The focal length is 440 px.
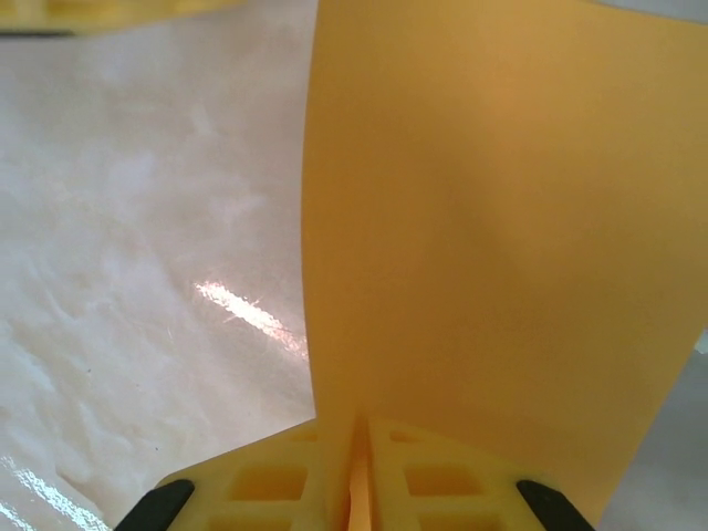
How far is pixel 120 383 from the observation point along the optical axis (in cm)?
12.0

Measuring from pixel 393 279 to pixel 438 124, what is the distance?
3.3cm

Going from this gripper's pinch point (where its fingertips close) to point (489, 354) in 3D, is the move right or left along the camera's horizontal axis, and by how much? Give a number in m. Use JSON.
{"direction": "right", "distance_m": 0.028}

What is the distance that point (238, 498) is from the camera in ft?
0.21

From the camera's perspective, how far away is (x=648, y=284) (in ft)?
0.27

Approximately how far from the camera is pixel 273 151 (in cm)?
9.7

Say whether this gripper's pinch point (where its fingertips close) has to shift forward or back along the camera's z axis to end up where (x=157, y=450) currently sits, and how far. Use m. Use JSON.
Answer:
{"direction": "forward", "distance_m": 0.028}

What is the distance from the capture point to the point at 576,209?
0.08 meters

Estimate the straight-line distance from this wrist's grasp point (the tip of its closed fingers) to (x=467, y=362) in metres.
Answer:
0.03

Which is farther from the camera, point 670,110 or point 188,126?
point 188,126

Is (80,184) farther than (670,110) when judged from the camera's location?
Yes

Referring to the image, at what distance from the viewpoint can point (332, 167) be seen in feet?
0.31

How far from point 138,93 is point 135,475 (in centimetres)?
10.5

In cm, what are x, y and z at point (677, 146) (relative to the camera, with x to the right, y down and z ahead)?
(5.8, -2.2, 7.7)

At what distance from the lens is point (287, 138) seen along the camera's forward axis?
9.6cm

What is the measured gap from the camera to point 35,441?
132 millimetres

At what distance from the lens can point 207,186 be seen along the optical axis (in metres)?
0.10

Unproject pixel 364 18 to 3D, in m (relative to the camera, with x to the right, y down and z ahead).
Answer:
(0.002, -0.051, 0.087)

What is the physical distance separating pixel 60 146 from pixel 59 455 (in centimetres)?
9.2

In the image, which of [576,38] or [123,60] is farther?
[123,60]

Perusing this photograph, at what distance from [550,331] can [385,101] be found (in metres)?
0.06

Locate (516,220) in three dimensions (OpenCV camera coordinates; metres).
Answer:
(0.032, -0.010, 0.086)

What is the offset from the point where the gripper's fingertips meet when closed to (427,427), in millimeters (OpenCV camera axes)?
(16, 1, 6)

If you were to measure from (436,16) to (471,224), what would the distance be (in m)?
0.04
